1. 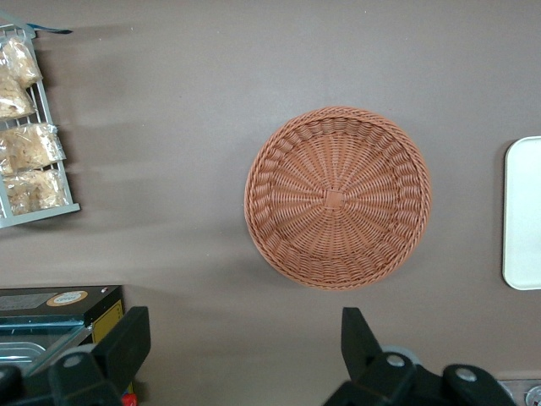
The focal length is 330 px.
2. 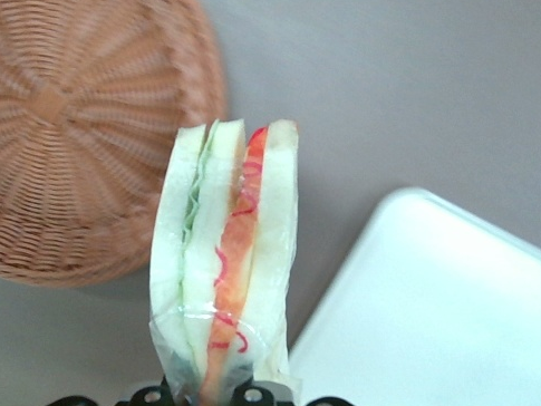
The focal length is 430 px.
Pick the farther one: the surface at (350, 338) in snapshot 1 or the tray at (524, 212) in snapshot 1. the tray at (524, 212) in snapshot 1
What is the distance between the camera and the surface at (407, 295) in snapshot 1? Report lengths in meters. 0.593 m
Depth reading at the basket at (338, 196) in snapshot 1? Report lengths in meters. 0.559 m
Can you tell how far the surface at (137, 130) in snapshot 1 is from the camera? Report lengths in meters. 0.571 m
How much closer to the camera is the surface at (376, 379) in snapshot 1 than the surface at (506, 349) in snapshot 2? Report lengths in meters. 0.342 m
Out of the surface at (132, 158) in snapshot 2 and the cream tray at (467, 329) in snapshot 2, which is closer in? the surface at (132, 158) in snapshot 2
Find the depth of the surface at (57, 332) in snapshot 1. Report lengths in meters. 0.490 m
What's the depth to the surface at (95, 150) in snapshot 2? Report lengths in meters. 0.365 m
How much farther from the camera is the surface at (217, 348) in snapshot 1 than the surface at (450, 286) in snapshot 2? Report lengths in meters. 0.206 m
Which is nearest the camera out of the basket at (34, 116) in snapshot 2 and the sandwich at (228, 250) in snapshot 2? the sandwich
